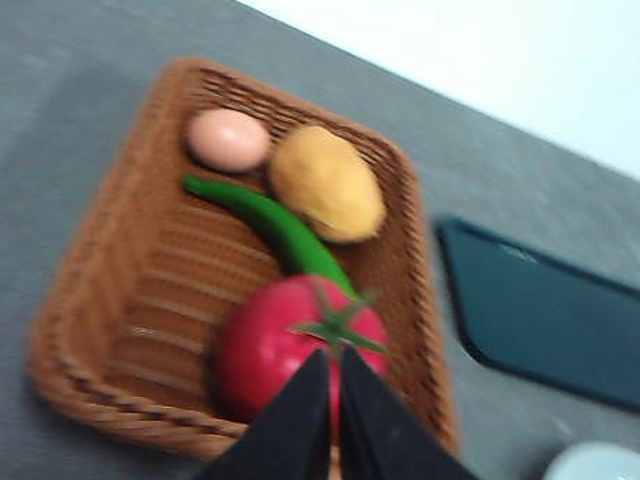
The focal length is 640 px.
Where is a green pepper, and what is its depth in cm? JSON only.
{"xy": [275, 225], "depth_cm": 40.6}
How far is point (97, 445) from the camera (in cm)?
28.8
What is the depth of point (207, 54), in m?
0.599
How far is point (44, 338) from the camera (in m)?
0.244
